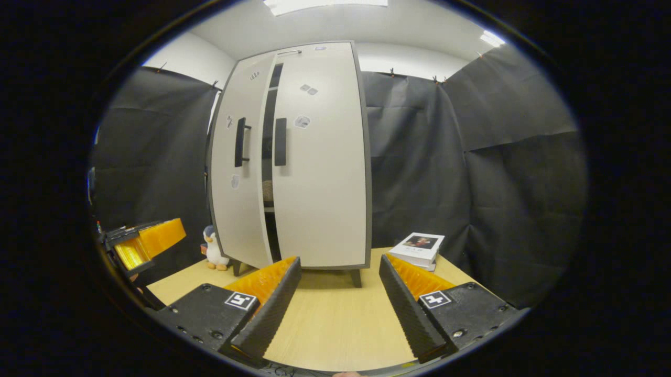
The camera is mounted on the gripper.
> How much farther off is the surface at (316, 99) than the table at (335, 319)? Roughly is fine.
approx. 0.08 m
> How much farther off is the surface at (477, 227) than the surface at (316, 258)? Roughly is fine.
approx. 0.36 m
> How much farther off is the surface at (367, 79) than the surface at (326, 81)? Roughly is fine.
approx. 0.50 m
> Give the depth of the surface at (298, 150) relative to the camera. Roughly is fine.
approx. 0.41 m
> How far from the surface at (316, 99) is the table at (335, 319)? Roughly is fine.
approx. 0.68 m
